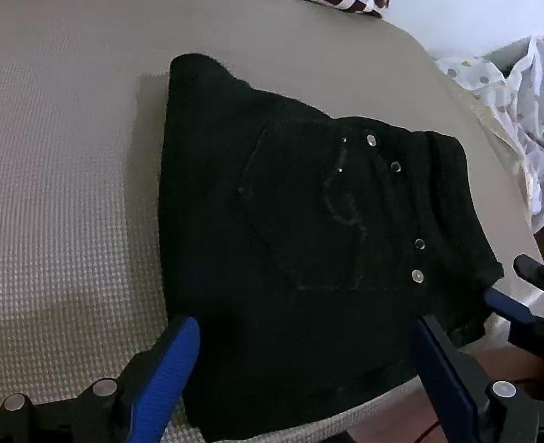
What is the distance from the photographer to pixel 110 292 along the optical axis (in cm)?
16.9

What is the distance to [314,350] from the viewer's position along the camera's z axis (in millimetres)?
169

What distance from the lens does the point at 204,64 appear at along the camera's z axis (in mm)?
236

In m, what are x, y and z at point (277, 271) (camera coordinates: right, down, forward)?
(0.003, 0.027, 0.183)

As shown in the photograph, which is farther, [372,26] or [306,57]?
[372,26]

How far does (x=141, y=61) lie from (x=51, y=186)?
0.138m

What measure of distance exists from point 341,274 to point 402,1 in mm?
780

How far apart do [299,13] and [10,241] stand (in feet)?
1.490

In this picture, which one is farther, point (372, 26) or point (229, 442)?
point (372, 26)

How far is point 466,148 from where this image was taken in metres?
0.481

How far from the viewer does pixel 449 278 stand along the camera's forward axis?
244 mm

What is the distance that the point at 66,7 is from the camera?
243 millimetres

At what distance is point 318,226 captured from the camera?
20.8cm

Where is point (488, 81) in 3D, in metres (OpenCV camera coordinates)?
(0.616, -0.412, 0.787)

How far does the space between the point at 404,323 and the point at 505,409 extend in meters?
0.152

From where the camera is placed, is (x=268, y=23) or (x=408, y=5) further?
(x=408, y=5)

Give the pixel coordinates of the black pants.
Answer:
(302, 229)

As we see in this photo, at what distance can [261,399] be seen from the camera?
0.488 feet
